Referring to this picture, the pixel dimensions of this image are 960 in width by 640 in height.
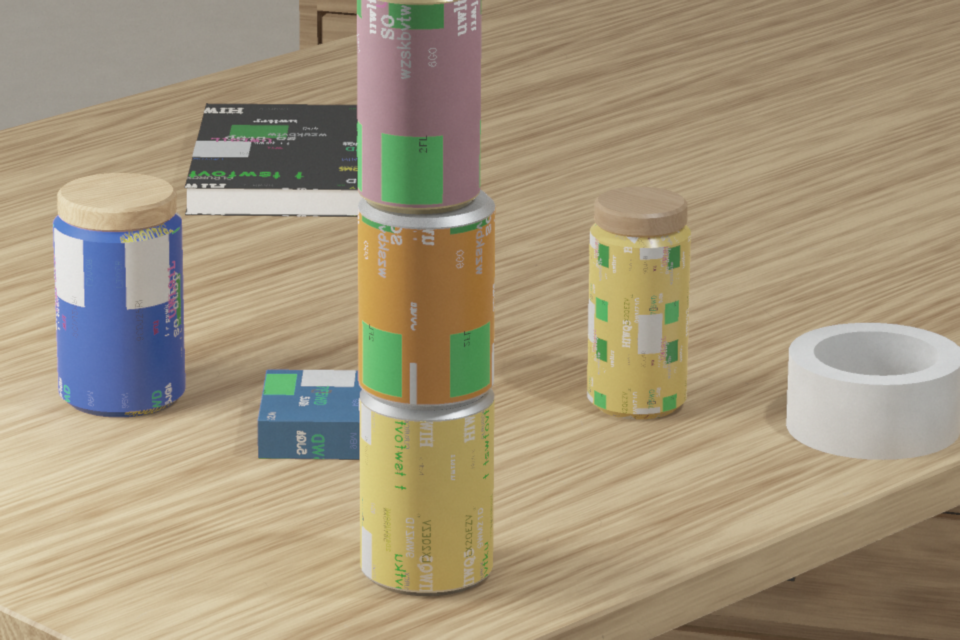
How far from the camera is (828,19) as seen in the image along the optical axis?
3.320m

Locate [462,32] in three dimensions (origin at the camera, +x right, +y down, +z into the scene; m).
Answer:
(-0.009, -0.151, 2.143)

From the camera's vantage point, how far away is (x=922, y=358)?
8.174ft

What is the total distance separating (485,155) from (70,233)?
1.919 feet

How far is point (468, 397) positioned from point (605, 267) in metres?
0.277

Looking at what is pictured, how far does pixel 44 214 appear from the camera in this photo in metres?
2.848

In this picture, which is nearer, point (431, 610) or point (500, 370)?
point (431, 610)

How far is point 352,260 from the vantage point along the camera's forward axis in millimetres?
2762

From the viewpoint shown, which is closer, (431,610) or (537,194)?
(431,610)

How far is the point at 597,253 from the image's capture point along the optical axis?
2464 mm

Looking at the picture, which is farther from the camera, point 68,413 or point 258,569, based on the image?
point 68,413

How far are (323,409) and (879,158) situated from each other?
27.05 inches

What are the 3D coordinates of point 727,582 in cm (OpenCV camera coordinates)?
(14.0, 14.8, 229.8)

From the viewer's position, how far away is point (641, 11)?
10.953 ft

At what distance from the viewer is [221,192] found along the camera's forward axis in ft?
9.330

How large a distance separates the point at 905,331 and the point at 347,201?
0.501 meters

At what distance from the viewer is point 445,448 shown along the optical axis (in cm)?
221.0
